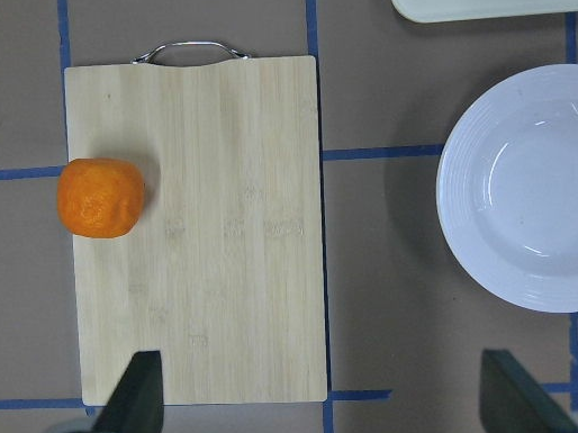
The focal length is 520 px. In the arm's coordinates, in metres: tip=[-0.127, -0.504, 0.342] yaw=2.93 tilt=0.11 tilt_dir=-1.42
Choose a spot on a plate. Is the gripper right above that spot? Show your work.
Plate: pixel (534, 186)
Where the gripper would land: (306, 232)
Gap right in the image: about 0.217 m
Gap up in the image: about 0.039 m
Image right, in the arm's axes = (cos(yaw), sin(yaw)) = (cos(2.93), sin(2.93)) = (-0.978, 0.210)
Image up, in the arm's axes = (-sin(yaw), cos(yaw)) = (-0.210, -0.978)
Move = gap right * image right + gap up * image up = 0.217 * (-0.978, 0.210) + 0.039 * (-0.210, -0.978) = (-0.220, 0.007) m
Target = tip + move = (-0.127, -0.504) + (-0.220, 0.007) = (-0.347, -0.497) m
Distance to move = sqrt((-0.220)^2 + 0.007^2) = 0.220 m
Lined up (within 0.02 m)? 0.220 >= 0.02, so no
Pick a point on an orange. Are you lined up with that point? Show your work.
Orange: pixel (99, 190)
Where the gripper would land: (306, 232)
Gap right in the image: about -0.172 m
Gap up in the image: about 0.046 m
Image right, in the arm's axes = (cos(yaw), sin(yaw)) = (cos(2.93), sin(2.93)) = (-0.978, 0.210)
Image up, in the arm's axes = (-sin(yaw), cos(yaw)) = (-0.210, -0.978)
Move = gap right * image right + gap up * image up = -0.172 * (-0.978, 0.210) + 0.046 * (-0.210, -0.978) = (0.159, -0.081) m
Target = tip + move = (-0.127, -0.504) + (0.159, -0.081) = (0.032, -0.585) m
Distance to move = sqrt(0.159^2 + (-0.081)^2) = 0.178 m
Lined up (within 0.02 m)? 0.178 >= 0.02, so no
